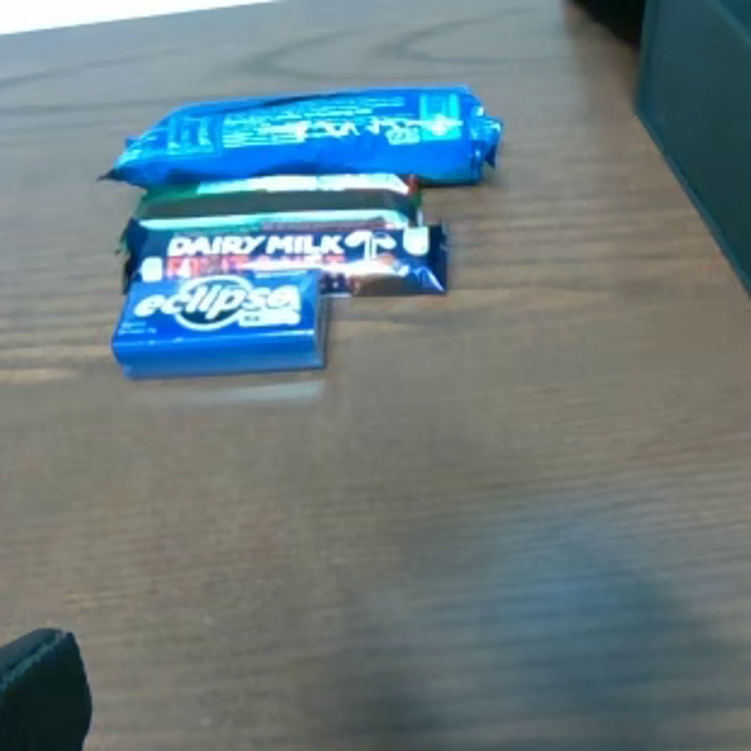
If the blue wrapper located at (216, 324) were nudged slightly to the right in the image, would the gap between it and the shiny blue foil packet located at (414, 131) in the photo shrink?
Answer:
yes
If the blue wrapper slides right in the image, does the sideways gap between it and the shiny blue foil packet located at (414, 131) get smaller?
Answer:
yes
In pixel coordinates where y counts downward from the top row, which of the shiny blue foil packet located at (414, 131) or the blue wrapper has the smaller y value?
Answer:
the shiny blue foil packet
